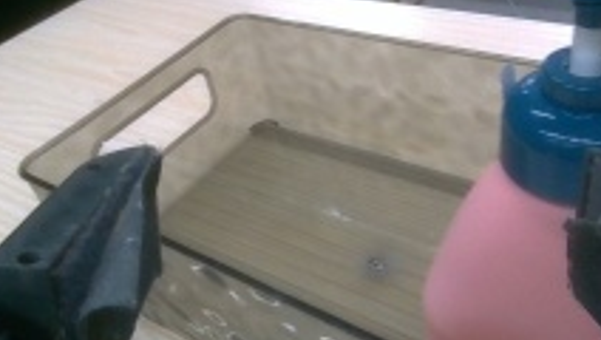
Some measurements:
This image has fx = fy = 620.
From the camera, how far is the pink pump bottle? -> 14.8cm
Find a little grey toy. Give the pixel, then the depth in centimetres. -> I can't tell, because I don't see any little grey toy.
